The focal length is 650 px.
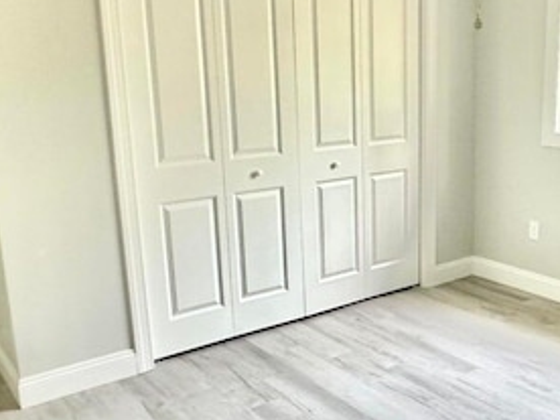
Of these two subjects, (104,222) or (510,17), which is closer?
(104,222)

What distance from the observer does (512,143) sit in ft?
12.9

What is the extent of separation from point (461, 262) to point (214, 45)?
2.21 m

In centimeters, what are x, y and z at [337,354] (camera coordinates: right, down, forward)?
(31, 74, 333)

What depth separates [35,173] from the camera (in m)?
2.96

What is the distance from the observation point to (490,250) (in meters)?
4.23

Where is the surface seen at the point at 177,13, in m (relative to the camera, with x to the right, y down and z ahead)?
(-0.44, -0.91, 3.14)

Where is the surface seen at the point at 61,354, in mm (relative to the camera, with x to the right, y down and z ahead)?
(-937, 644, 3136)

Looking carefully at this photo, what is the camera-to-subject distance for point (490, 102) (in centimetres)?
404

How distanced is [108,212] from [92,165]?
0.73 ft

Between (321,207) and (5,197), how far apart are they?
1.58 m

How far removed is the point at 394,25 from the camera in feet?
12.3

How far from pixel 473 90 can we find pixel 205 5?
1.88m

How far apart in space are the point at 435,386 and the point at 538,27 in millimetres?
2213

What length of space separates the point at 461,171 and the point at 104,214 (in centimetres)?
228

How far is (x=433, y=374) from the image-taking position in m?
3.01

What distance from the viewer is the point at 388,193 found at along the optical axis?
13.0ft

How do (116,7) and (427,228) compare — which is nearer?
(116,7)

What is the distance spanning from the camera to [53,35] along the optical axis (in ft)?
9.55

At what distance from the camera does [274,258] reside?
3.62 m
